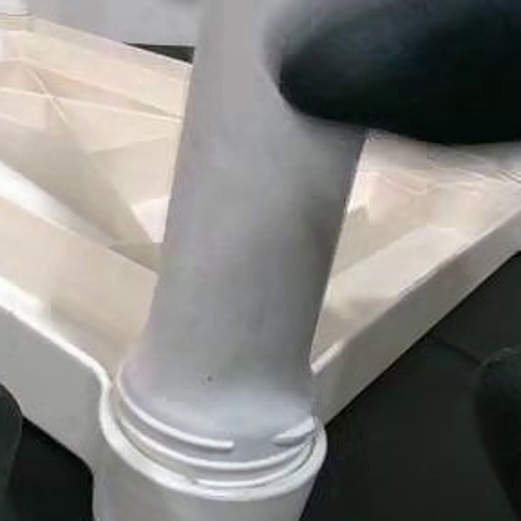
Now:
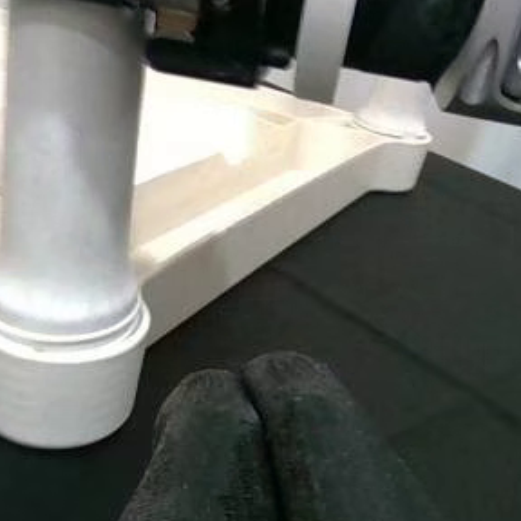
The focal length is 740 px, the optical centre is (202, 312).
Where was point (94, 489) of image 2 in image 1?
out of view
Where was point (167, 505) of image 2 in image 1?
on the gripper
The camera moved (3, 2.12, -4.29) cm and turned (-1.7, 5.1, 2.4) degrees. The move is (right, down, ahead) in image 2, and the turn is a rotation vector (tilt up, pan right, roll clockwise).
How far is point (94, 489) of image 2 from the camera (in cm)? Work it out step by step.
In image 1: out of view, so can't triangulate
Depth ≈ 20.8 cm
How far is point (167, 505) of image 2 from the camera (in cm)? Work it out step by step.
In image 1: it moves with the camera, so can't triangulate
Depth ≈ 6.8 cm
